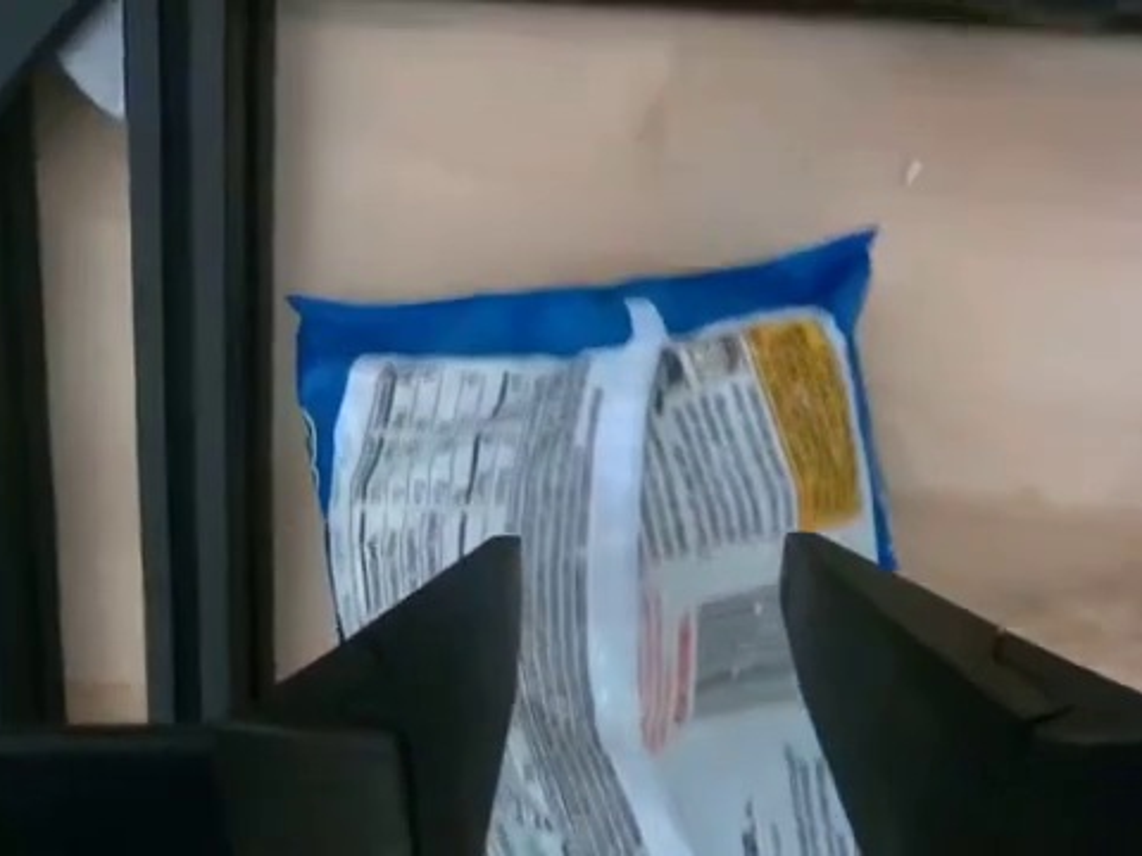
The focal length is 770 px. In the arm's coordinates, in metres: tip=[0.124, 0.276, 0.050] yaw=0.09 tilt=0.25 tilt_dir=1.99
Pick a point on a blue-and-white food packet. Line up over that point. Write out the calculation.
Blue-and-white food packet: at (612, 500)
Where the gripper would land: (663, 538)
Offset right in the picture ≈ -0.009 m
Offset up in the picture ≈ 0.006 m
Picture right, in the arm's axes = (cos(yaw), sin(yaw)) = (cos(0.09), sin(0.09)) = (0.996, 0.090)
Picture up, in the arm's axes = (-sin(yaw), cos(yaw)) = (-0.090, 0.996)
Move = offset right × picture right + offset up × picture up = -0.009 × (0.996, 0.090) + 0.006 × (-0.090, 0.996) = (-0.010, 0.005) m
Goal = tip + move = (0.124, 0.276) + (-0.010, 0.005) = (0.114, 0.281) m
Distance to move = √((-0.010)² + 0.005²) = 0.011 m
Lined up before the move (within 0.02 m)? 0.011 < 0.02, so yes
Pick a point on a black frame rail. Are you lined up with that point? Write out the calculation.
Black frame rail: at (196, 357)
Where the gripper would land: (663, 538)
Offset right in the picture ≈ -0.094 m
Offset up in the picture ≈ 0.031 m
Picture right, in the arm's axes = (cos(yaw), sin(yaw)) = (cos(0.09), sin(0.09)) = (0.996, 0.090)
Picture up, in the arm's axes = (-sin(yaw), cos(yaw)) = (-0.090, 0.996)
Move = offset right × picture right + offset up × picture up = -0.094 × (0.996, 0.090) + 0.031 × (-0.090, 0.996) = (-0.096, 0.022) m
Goal = tip + move = (0.124, 0.276) + (-0.096, 0.022) = (0.028, 0.298) m
Distance to move = √((-0.096)² + 0.022²) = 0.098 m
Lined up (within 0.02 m)? 0.098 ≥ 0.02, so no
